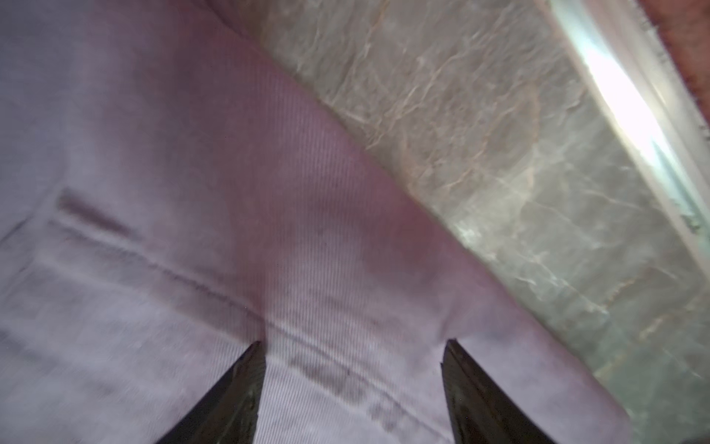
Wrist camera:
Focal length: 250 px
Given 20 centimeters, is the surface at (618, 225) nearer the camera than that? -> Yes
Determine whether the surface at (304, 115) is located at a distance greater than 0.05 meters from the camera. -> Yes
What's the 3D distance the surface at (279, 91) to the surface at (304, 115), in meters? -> ~0.011 meters
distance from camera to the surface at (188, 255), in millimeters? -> ~96 millimeters
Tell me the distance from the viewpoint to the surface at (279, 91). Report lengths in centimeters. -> ~8.8 centimeters
